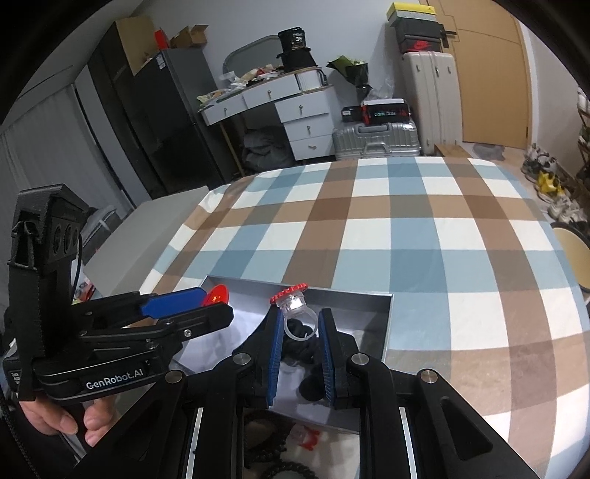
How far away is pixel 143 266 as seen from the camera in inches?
14.41

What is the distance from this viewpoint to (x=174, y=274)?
0.36 m

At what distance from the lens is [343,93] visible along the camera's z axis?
4.495 ft

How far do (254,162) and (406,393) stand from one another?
72.91 inches

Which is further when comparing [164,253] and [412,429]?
[164,253]

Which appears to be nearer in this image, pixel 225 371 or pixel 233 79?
pixel 225 371

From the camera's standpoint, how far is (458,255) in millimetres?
218

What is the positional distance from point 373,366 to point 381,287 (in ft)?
0.55

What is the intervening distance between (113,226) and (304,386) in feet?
5.78

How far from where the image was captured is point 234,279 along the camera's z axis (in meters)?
0.20

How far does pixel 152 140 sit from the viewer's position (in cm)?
163.8

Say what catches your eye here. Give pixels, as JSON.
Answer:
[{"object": "clear ring", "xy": [299, 324]}]

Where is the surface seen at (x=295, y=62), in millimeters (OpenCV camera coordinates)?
(-41, -1208, 1033)

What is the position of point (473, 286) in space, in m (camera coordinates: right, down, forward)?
(0.180, 0.032, 0.186)

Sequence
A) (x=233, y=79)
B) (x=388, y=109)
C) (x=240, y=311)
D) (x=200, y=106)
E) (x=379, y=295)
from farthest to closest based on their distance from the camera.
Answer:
(x=200, y=106), (x=233, y=79), (x=388, y=109), (x=240, y=311), (x=379, y=295)

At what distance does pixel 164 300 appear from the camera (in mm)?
157

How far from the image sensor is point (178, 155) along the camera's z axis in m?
1.70

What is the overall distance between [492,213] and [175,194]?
72.3 cm
